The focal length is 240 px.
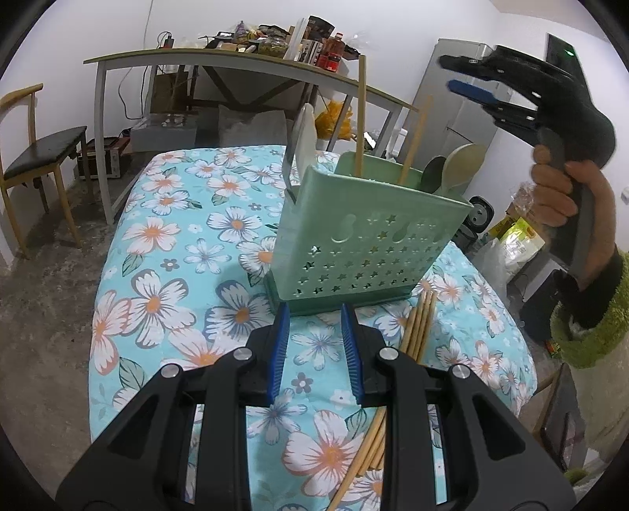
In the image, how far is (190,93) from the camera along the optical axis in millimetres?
1335

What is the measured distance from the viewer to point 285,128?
1220 mm

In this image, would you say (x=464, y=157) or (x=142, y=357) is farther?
(x=464, y=157)

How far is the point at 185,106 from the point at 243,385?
5.963 feet

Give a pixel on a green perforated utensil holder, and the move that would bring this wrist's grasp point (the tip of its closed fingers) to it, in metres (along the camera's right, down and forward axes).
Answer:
[366, 240], offset (0.039, -0.043, 0.055)

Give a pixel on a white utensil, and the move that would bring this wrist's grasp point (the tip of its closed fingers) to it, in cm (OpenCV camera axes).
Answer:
(305, 136), offset (-0.7, -10.9, 1.4)

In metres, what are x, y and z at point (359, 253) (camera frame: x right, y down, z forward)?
(0.035, 0.003, 0.194)

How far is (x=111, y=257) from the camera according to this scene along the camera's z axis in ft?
0.613

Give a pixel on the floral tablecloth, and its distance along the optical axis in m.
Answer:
(165, 252), 0.212 m

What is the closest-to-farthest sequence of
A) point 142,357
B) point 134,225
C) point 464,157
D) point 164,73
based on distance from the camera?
point 142,357 < point 464,157 < point 134,225 < point 164,73

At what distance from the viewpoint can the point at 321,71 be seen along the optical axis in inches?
23.16

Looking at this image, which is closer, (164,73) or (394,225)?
(394,225)

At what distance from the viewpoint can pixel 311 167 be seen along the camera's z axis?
0.134 metres

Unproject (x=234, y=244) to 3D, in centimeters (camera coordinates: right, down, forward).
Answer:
(-9.2, -0.7, 26.2)

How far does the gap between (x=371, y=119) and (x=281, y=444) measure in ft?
7.559

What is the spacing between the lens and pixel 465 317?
285 millimetres

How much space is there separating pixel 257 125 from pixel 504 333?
1.309 m

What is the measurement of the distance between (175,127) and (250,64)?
416mm

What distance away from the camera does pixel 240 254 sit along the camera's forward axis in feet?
0.829

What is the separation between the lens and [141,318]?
0.502 ft
